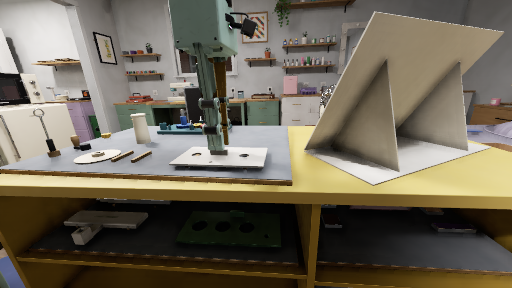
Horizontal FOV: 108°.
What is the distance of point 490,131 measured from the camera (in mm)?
1201

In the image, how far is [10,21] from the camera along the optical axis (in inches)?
129.11

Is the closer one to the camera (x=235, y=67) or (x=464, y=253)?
(x=464, y=253)

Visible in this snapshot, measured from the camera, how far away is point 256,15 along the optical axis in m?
2.910

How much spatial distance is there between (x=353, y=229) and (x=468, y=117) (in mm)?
3504

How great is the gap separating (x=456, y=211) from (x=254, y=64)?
3059 millimetres

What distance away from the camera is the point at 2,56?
3167mm

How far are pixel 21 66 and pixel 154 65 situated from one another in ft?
8.520

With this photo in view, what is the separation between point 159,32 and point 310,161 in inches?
145.83

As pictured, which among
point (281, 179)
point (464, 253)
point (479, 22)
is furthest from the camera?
point (479, 22)

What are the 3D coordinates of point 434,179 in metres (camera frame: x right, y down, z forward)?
(0.314, 0.062, 0.333)

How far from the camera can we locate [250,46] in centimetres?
306.0

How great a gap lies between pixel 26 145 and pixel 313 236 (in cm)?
232.4

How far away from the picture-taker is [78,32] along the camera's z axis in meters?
2.581

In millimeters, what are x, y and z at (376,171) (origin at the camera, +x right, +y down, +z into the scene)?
(231, 53, 362)

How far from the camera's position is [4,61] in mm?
3190

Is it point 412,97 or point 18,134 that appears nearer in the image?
point 412,97

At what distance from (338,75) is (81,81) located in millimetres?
4583

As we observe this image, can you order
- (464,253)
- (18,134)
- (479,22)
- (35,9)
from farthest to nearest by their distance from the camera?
(35,9) > (479,22) > (18,134) > (464,253)

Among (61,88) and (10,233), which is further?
(61,88)

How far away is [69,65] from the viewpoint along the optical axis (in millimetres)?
3421

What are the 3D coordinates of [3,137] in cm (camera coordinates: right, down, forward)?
(-189.1, -4.9, 141.6)

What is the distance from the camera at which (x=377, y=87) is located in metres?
0.370
